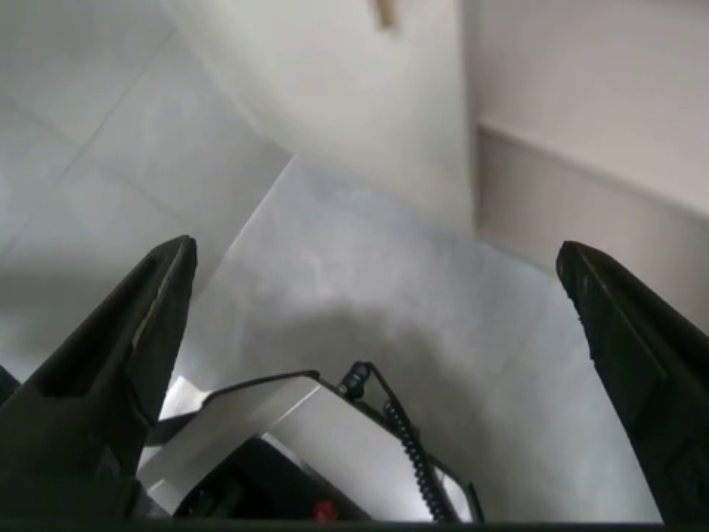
Q: Depth to the spot at (207, 25), please.
A: roughly 19.8 in
Q: Need depth of the spot at (253, 98) from the camera.
A: roughly 24.5 in
Q: depth check: the spot at (443, 36) vs the spot at (421, 160), which is farther
A: the spot at (421, 160)
Q: The spot at (361, 466) or the spot at (398, 34): which one is nearer the camera?
A: the spot at (398, 34)
Q: Does the spot at (195, 475) sit beyond the 70 in mark from the camera?
A: no
Q: Tell me how far it is between the spot at (398, 34) and the spot at (421, 160).
A: roughly 6.6 in
Q: Now find how far the spot at (253, 98) is from the spot at (207, 25).
A: roughly 5.0 in
